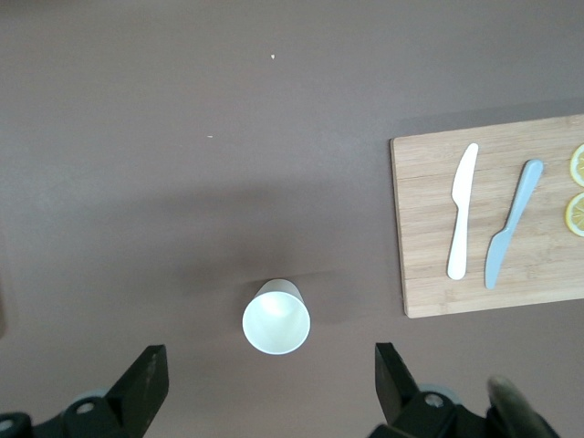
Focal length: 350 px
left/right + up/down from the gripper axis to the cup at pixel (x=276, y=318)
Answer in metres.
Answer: left: 0.009; down: 0.107
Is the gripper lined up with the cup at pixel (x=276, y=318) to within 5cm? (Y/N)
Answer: N
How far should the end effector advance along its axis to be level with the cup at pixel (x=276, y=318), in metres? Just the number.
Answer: 0.299
